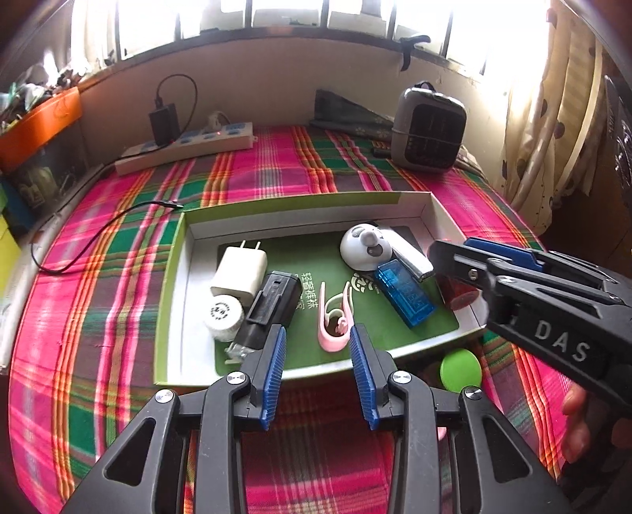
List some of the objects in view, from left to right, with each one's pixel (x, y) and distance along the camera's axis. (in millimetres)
black plastic device: [164, 121]; 284 mm
white round bottle cap: [225, 316]; 144 mm
white power strip: [233, 137]; 327 mm
white power adapter: [240, 273]; 164 mm
black plastic device: [278, 297]; 151 mm
green cardboard box: [301, 236]; 218 mm
pink plastic clip: [329, 343]; 142 mm
white spherical device: [363, 247]; 191 mm
blue transparent plastic box: [405, 294]; 170 mm
gray portable heater: [428, 130]; 283 mm
green round lid: [460, 369]; 121 mm

